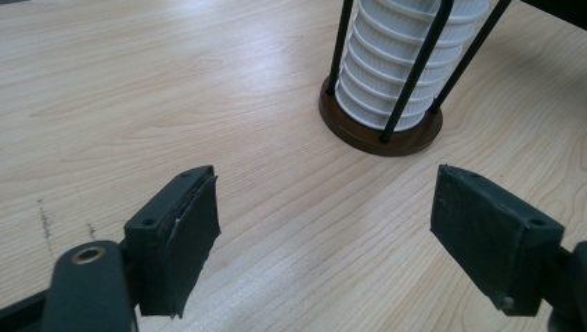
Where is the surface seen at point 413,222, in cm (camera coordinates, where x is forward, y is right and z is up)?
(20.3, 8.1, -3.8)

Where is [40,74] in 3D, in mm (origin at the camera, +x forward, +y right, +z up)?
(250, -213, 78)

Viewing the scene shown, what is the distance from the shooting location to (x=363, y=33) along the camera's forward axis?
0.648 feet

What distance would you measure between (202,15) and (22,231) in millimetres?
268

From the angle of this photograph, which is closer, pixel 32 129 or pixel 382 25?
pixel 382 25

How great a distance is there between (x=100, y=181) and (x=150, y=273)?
161 mm

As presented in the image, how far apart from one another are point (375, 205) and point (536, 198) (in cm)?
13.1

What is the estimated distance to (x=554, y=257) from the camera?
0.215 ft

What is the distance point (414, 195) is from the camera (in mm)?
217

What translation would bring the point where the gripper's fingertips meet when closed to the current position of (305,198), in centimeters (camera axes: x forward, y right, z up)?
(9.2, -0.2, -1.5)

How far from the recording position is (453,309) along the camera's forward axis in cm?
17.1

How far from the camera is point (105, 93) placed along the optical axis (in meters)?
0.245

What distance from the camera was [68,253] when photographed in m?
0.063

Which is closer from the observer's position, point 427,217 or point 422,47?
point 422,47

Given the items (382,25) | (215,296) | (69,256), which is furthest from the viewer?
(382,25)

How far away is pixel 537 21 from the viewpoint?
0.426 meters

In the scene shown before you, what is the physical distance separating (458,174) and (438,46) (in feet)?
0.407

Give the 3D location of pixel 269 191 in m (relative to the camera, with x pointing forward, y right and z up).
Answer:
(0.205, -0.017, -0.017)

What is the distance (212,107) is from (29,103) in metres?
0.137

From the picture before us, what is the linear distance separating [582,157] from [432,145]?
138 millimetres

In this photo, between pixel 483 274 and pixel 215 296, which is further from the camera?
pixel 215 296

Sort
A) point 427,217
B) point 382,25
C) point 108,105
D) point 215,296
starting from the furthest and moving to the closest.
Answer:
point 108,105
point 427,217
point 382,25
point 215,296

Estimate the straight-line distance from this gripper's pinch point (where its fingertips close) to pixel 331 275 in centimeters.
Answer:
8.5

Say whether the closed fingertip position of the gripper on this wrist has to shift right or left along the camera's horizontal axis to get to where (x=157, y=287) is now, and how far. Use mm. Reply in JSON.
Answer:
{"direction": "left", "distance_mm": 40}

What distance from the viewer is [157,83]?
10.16 inches

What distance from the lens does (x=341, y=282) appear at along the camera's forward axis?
173mm

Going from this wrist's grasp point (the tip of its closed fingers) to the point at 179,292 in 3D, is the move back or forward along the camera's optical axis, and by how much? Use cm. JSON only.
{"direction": "back", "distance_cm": 4.2}
